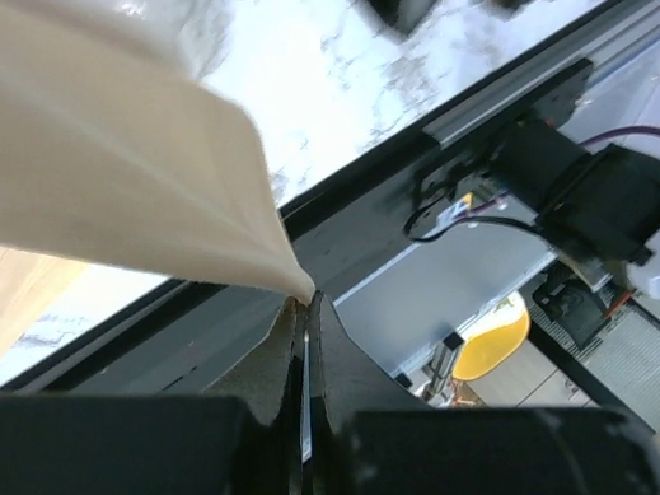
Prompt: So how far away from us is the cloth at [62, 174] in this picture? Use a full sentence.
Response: The range from the camera to the cloth at [62, 174] is 176 mm.

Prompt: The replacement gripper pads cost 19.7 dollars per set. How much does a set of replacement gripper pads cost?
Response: 19.7 dollars

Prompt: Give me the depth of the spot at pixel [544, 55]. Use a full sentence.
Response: Measured from the camera, the spot at pixel [544, 55] is 380 mm away.

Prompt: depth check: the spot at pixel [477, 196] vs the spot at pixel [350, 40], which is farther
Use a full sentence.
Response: Of the two, the spot at pixel [477, 196] and the spot at pixel [350, 40], the farther is the spot at pixel [477, 196].

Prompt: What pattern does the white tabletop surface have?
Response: It has a marble-like pattern of grey veins on white.

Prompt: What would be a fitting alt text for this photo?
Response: A dark gripper pinches the corner of a beige cloth at the edge of a marble-patterned table.

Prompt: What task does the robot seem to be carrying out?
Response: Pulling or handling beige fabric

